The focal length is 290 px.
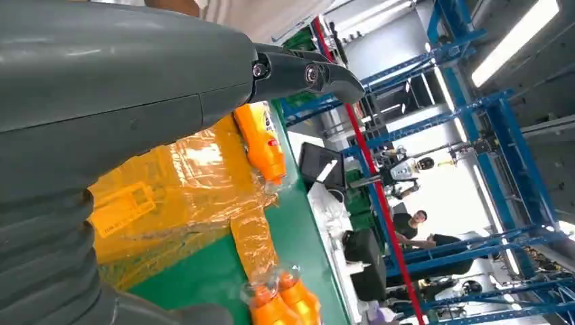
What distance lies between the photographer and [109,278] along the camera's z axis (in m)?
0.272
